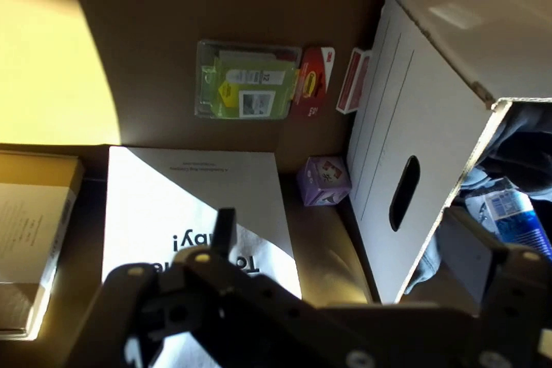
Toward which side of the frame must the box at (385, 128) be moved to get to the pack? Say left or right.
left
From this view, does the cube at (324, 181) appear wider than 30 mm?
yes
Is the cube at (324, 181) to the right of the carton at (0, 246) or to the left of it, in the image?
right
